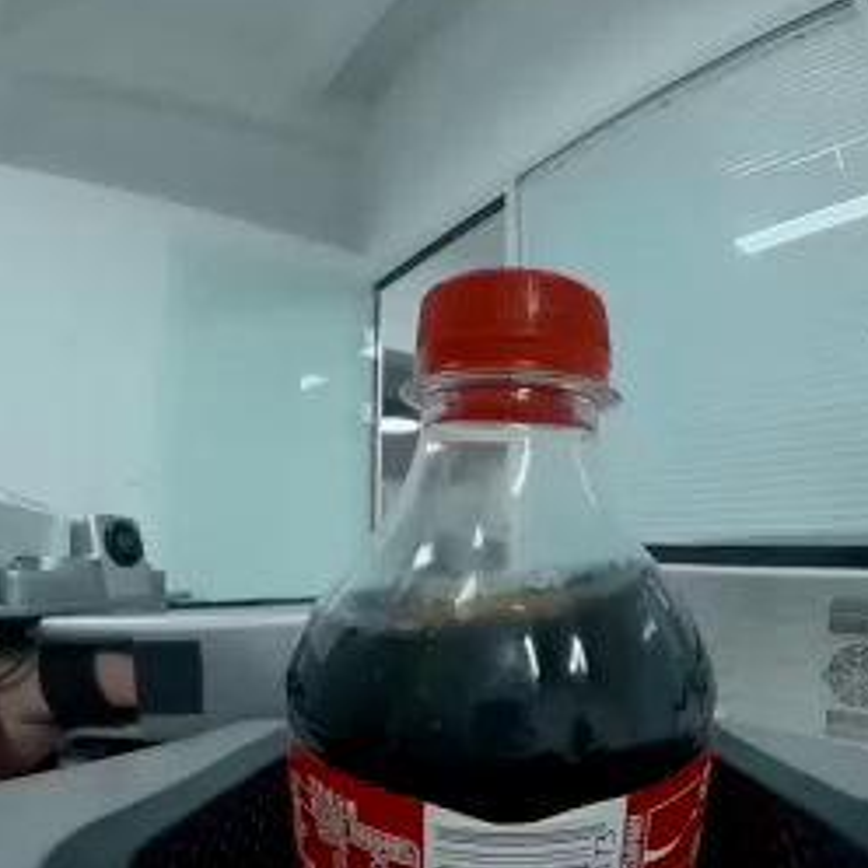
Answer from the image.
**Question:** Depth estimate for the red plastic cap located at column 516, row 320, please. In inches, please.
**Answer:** Approximately 3.3in.

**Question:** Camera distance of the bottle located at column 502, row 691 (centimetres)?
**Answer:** Approximately 6.7cm.

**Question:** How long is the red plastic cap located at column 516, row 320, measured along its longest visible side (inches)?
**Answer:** Approximately 1.3in.

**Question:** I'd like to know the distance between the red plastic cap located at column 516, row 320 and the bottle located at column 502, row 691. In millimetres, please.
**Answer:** Approximately 56mm.

